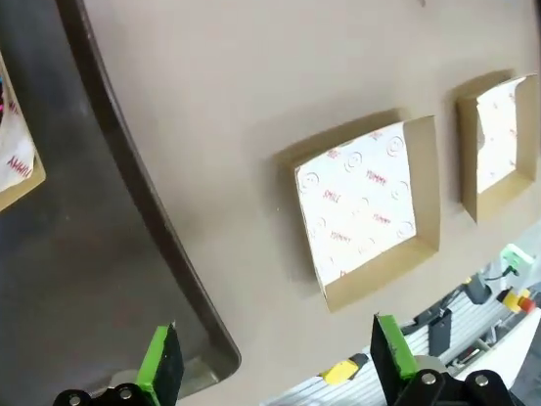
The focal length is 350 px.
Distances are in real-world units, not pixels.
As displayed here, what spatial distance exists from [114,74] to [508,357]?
4.158 ft

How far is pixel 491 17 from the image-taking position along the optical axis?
27.9 centimetres

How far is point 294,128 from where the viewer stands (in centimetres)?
25.3

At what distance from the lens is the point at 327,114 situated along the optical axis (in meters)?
0.258

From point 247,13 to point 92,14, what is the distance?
0.099 meters

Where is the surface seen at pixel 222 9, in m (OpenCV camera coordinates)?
(-0.031, -0.125, 0.203)

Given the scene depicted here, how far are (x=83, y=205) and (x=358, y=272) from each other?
243 millimetres

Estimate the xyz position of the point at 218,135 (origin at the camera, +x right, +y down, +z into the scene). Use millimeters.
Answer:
(-35, -46, 235)

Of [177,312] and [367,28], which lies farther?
[177,312]

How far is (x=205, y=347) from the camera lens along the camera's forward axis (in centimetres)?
29.3

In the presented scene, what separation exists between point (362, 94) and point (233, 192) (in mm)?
125

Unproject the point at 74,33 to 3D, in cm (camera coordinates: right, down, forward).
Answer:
(-11.6, -10.1, 17.0)

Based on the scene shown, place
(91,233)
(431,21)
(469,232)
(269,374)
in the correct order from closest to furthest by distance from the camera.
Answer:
(91,233) → (431,21) → (269,374) → (469,232)

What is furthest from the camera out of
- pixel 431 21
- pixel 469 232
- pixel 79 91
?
pixel 469 232

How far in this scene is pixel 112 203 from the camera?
0.221m

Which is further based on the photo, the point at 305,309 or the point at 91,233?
the point at 305,309

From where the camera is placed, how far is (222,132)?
0.235m

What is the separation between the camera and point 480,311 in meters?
0.775

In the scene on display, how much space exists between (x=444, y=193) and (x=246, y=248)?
214mm

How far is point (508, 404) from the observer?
0.225ft

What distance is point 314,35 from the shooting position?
23.1cm

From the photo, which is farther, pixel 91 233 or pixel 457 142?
pixel 457 142

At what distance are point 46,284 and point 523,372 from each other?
14.249 ft
